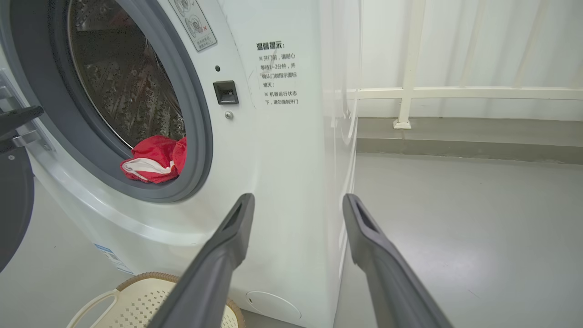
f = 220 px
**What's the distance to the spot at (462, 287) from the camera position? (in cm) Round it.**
In camera coordinates, the spot at (462, 287) has a depth of 45 centimetres.

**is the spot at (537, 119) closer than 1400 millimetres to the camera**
yes

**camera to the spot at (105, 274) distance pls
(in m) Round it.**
From the lens, the spot at (105, 274) is about 0.60 metres away.

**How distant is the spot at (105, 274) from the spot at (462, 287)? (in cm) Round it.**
A straight line from the spot at (462, 287) to the spot at (105, 274) would be 89 centimetres long.

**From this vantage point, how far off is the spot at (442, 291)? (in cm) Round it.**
The camera is separated from the spot at (442, 291) by 45 centimetres.

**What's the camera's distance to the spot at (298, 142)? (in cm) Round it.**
Measured from the camera, the spot at (298, 142) is 19 centimetres away.

